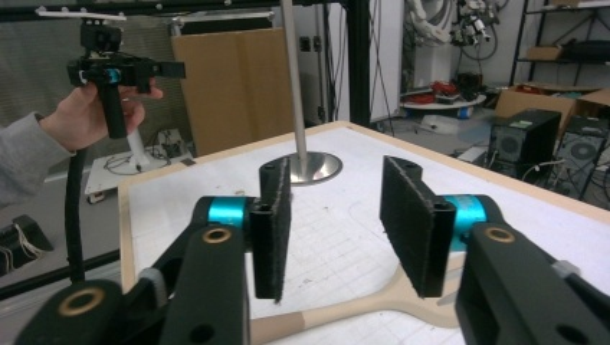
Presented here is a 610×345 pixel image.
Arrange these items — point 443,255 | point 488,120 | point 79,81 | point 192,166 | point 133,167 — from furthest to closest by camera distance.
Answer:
point 488,120 > point 133,167 > point 192,166 > point 79,81 > point 443,255

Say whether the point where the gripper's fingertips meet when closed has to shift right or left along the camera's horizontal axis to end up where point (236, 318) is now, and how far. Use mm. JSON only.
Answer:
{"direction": "left", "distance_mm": 19}

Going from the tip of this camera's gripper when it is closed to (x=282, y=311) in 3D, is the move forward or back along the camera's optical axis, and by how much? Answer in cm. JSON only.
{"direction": "forward", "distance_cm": 18.8}

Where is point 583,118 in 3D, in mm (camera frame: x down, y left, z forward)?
(-264, -1376, 1533)

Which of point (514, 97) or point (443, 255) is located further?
point (514, 97)

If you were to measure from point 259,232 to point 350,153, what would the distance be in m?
0.583

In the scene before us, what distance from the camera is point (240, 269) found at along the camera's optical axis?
0.055m

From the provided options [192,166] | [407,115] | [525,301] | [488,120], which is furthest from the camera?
[407,115]

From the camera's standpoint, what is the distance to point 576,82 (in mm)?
2672

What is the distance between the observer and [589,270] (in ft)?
1.008

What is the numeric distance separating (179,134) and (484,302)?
8.809 ft

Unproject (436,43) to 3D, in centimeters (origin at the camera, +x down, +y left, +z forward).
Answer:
(-114.3, -117.5, 277.2)

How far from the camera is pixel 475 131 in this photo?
2513mm

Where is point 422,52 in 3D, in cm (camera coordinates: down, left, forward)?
(-115.7, -113.6, 301.1)

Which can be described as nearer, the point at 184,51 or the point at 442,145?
the point at 184,51

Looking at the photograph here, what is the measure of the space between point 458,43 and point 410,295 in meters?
3.019

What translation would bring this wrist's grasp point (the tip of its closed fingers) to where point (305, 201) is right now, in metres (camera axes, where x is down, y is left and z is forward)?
(0.040, 0.007, 0.368)

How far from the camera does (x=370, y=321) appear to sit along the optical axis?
28.0 cm

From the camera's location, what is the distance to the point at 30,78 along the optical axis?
217.0 cm

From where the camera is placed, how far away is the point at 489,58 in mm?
3123

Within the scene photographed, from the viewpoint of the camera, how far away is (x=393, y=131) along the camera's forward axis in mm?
2663

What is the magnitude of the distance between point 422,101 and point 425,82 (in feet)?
1.059

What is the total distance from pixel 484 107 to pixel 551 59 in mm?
632

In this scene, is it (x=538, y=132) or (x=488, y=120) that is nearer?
(x=538, y=132)

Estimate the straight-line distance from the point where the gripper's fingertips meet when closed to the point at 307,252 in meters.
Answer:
0.276

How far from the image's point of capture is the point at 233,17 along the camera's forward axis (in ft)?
6.739

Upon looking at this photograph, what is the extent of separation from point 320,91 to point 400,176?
2.345 meters
